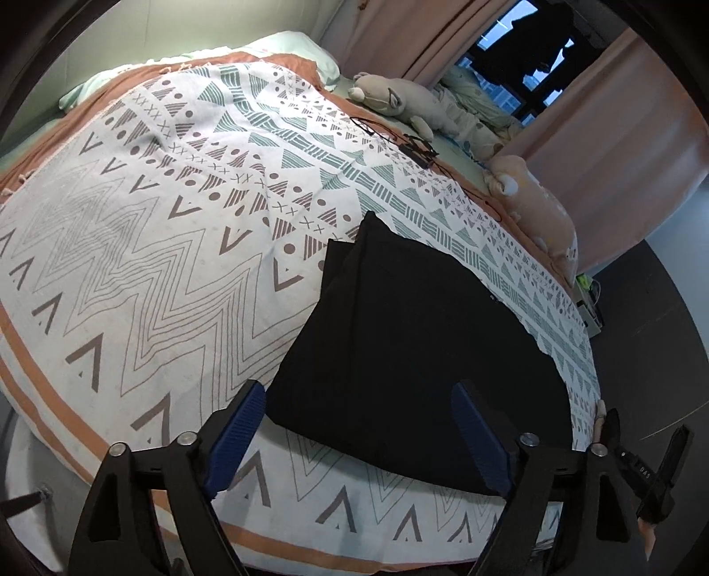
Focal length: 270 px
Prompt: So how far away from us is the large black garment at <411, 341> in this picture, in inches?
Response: about 12.0 in

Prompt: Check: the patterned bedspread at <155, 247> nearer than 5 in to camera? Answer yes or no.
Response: no

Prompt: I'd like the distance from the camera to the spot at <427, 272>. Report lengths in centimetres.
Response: about 39.6 cm

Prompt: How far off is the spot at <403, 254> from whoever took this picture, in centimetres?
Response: about 38.3 cm

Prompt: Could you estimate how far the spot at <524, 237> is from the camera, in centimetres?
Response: about 89.4 cm

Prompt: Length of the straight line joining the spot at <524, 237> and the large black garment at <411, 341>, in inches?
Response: about 35.1 in

